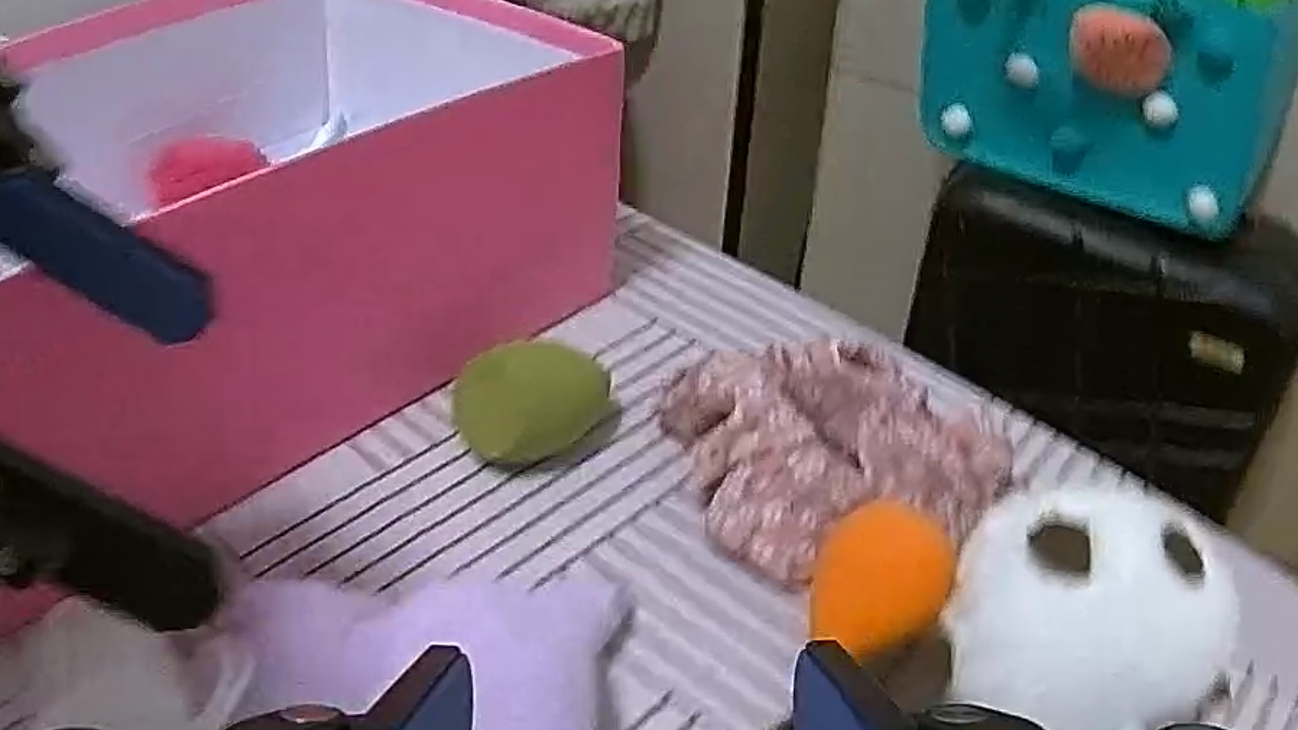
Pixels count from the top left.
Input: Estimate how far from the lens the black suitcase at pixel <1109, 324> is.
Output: Approx. 84.1 centimeters.
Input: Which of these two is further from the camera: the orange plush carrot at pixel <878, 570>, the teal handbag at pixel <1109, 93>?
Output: The teal handbag.
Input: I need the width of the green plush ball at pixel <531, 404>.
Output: Approx. 5.4 centimeters.
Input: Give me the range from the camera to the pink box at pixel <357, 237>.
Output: Approx. 32.7 centimeters.
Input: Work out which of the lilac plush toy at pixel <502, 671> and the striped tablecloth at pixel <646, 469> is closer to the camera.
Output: The lilac plush toy.
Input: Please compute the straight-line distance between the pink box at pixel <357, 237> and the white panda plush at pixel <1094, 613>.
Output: Approx. 24.1 centimeters.
